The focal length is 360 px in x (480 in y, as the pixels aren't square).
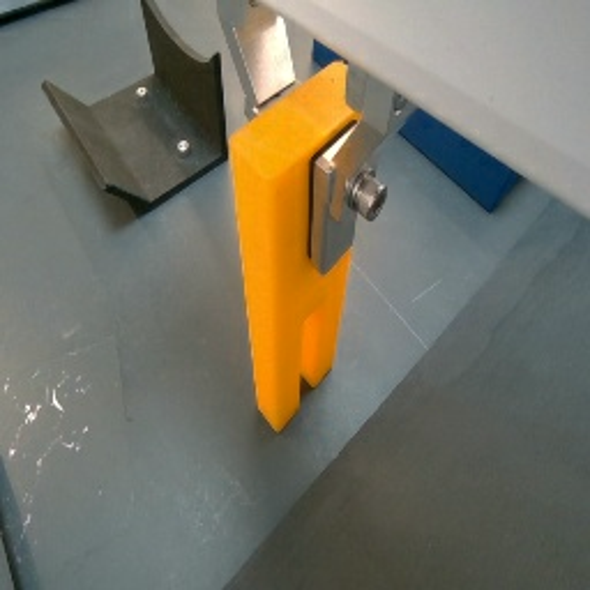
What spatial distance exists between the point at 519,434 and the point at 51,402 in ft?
0.856

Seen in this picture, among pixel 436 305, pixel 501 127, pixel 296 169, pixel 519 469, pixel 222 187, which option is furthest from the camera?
pixel 222 187

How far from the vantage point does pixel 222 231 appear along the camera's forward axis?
28.9 cm

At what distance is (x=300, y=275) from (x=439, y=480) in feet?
0.313

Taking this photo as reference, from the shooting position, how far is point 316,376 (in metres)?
0.231

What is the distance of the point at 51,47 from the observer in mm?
387

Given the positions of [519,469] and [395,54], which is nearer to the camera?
[395,54]

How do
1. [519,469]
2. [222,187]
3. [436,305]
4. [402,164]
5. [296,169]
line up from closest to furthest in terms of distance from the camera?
[296,169] → [519,469] → [436,305] → [222,187] → [402,164]

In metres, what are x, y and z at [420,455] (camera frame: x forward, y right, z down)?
(0.180, 0.067, 0.061)

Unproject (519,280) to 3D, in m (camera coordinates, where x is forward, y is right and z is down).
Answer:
(0.249, 0.161, -0.008)

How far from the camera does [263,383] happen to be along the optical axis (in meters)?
0.203

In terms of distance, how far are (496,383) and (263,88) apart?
16.1 centimetres

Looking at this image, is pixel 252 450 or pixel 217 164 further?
pixel 217 164

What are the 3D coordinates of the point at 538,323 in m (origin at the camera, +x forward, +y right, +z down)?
(0.206, 0.145, 0.013)

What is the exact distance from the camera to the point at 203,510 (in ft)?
0.666

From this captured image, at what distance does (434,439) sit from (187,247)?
0.200 meters

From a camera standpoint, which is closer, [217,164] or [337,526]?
[337,526]

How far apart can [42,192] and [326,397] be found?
26.5 centimetres

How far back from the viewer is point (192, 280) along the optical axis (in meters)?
0.269

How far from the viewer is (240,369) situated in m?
0.240

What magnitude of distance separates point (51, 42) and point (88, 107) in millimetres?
116

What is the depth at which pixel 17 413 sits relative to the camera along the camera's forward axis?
0.220 meters

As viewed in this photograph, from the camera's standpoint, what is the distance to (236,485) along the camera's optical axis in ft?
0.687
